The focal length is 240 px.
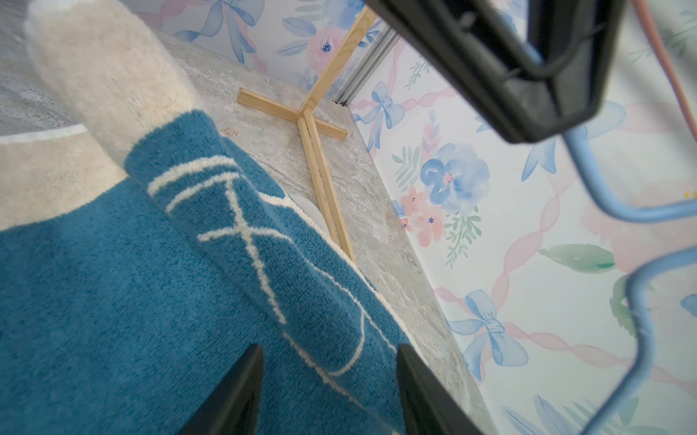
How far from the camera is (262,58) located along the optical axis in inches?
23.68

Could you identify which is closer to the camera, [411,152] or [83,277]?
[83,277]

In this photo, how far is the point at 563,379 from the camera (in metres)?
0.431

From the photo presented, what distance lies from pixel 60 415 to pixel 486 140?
0.633m

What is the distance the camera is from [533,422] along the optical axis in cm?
46.2

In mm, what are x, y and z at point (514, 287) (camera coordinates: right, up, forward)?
(358, -128, 479)

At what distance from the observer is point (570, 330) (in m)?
0.423

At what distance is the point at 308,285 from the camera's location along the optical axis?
0.110 meters

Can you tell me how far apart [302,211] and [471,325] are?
1.827 feet

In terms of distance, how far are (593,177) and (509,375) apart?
0.598 meters

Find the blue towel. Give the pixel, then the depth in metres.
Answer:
(113, 282), 0.109 metres

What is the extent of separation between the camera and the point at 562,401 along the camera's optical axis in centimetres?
43.2

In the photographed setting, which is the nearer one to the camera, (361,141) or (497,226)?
(497,226)

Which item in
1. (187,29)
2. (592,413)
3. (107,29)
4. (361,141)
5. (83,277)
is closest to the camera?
(107,29)

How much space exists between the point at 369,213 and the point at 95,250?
47.7 cm

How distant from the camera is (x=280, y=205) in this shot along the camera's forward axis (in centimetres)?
13.5

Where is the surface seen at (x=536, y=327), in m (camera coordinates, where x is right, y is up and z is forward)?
(0.381, -0.192, 0.456)

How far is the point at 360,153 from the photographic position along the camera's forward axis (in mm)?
656
